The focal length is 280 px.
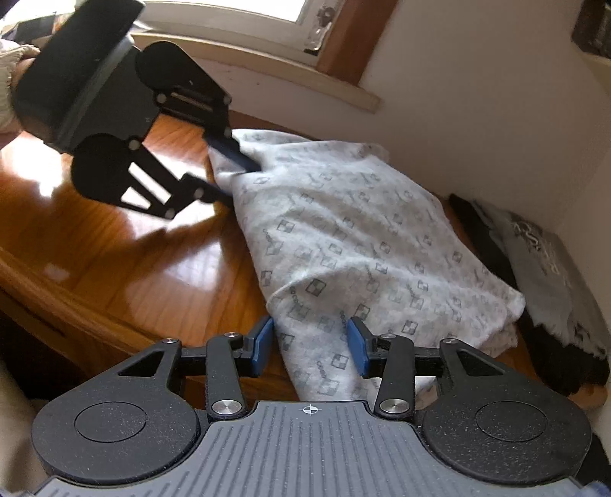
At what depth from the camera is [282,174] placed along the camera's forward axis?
0.228 m

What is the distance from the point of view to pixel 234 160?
0.757ft

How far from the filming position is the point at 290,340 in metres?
0.152

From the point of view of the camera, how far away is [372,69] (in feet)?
1.281

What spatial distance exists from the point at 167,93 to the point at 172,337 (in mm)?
167

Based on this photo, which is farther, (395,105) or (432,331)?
(395,105)

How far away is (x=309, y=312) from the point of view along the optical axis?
16.3cm

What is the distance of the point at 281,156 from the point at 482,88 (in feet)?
1.321

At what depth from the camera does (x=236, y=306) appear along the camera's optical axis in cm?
18.5

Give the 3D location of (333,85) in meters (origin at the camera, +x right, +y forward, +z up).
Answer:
(0.034, 0.388, 0.263)

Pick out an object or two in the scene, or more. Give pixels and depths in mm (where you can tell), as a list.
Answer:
- wooden table (133, 249): 178 mm
- folded grey garment (542, 260)
- window (228, 7)

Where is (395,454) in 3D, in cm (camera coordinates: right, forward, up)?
(1.6, 4.4, -3.8)

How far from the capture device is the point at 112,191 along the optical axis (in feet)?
0.502

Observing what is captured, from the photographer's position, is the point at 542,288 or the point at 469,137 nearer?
the point at 542,288

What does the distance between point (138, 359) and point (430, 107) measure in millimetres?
519

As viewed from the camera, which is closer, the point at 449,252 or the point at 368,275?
the point at 368,275

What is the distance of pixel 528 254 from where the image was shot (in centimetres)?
35.7

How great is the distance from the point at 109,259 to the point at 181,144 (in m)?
0.193
